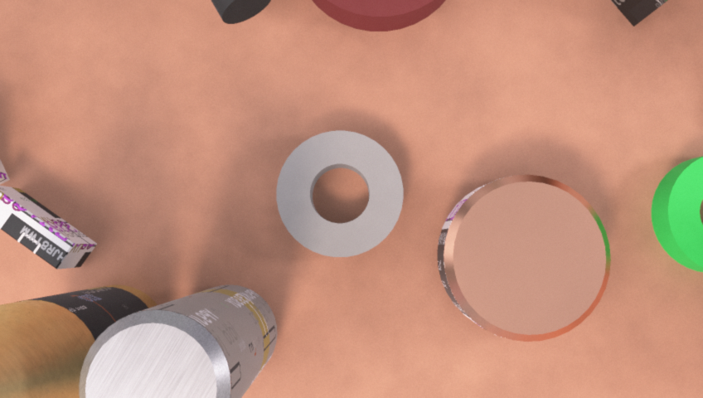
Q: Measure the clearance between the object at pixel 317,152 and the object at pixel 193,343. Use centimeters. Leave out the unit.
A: 3.7
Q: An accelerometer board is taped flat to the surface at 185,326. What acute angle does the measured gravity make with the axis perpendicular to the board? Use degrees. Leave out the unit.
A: 44
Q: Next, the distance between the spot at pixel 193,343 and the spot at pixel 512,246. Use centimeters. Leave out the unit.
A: 17.0
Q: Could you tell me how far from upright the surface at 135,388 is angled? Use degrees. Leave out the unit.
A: 90
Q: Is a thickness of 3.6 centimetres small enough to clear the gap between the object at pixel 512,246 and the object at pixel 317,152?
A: Nope
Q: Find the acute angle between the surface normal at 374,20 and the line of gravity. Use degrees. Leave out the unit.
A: 89
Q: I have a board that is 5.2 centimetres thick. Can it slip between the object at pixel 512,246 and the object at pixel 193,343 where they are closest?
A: Yep
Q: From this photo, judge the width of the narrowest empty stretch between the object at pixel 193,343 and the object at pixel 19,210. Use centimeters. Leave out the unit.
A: 6.4
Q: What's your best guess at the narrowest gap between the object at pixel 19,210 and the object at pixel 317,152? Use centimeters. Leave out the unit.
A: 10.6
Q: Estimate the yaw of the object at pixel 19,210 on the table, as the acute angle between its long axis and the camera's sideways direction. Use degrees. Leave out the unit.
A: 35
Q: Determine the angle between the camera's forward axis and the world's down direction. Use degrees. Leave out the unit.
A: 4
